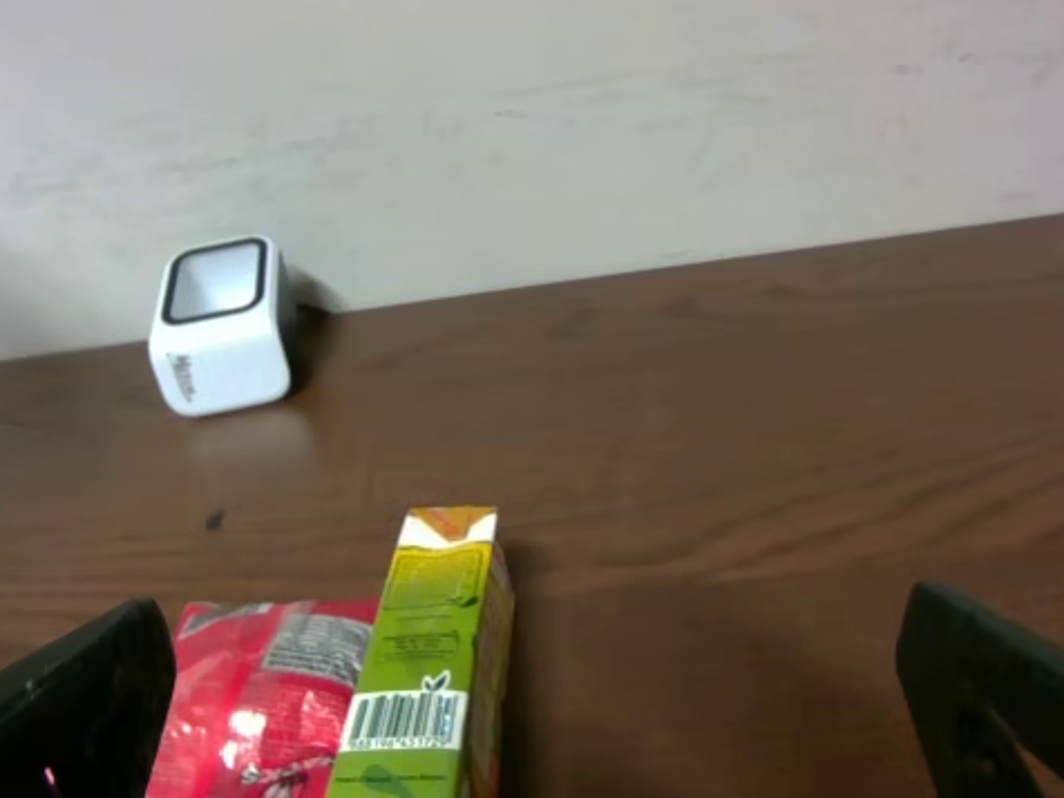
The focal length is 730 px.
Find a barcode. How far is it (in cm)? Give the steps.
Position in the image: (401, 720)
Endpoints: (349, 721), (463, 718)
Size in the image = √((463 - 349)² + (721 - 718)²) = 114 px
True size ≈ 3.5 cm
Depth = focal length · true size / size in the image = 730 · 3.5 / 114 = 22.4 cm
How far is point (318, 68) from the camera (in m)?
0.53
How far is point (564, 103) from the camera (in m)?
0.54
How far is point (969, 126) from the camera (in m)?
0.55
